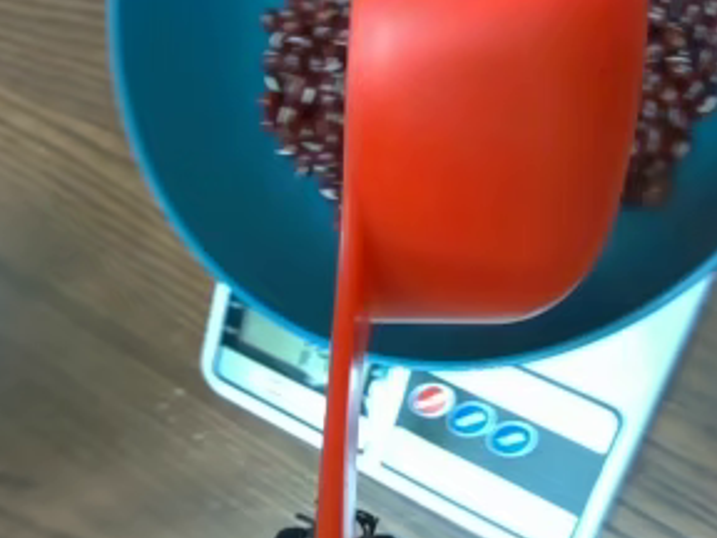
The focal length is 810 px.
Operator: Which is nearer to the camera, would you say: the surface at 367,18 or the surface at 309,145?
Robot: The surface at 367,18
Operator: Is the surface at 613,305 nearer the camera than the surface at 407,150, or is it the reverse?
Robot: The surface at 407,150
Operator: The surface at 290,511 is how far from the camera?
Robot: 312 mm
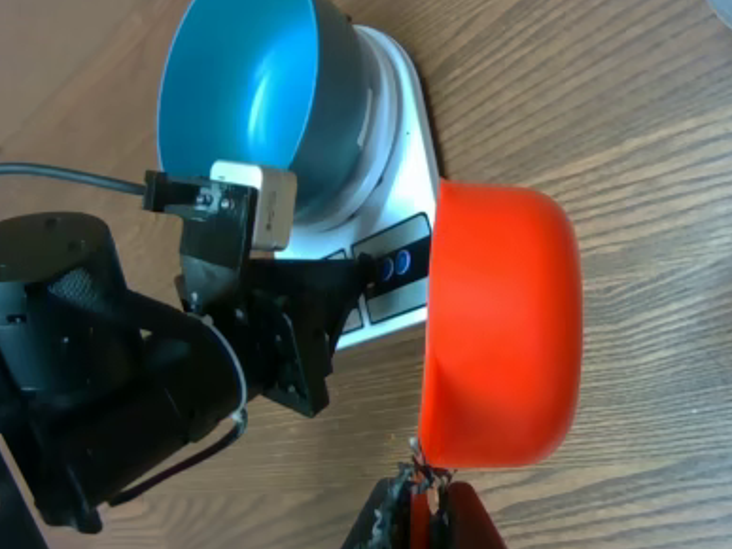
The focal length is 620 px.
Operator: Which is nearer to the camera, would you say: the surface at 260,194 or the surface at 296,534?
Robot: The surface at 260,194
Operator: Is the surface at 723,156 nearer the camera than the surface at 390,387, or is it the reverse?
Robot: The surface at 723,156
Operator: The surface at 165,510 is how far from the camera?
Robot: 596 mm
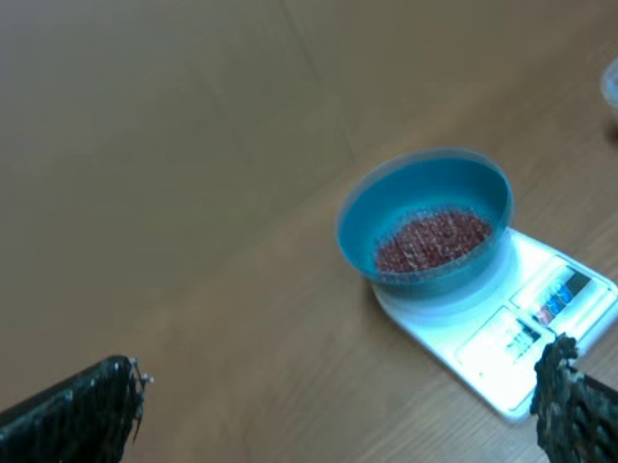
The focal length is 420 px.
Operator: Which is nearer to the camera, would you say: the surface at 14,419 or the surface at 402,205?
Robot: The surface at 14,419
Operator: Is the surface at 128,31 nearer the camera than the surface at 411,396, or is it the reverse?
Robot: The surface at 411,396
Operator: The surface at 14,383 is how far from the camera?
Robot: 584 mm
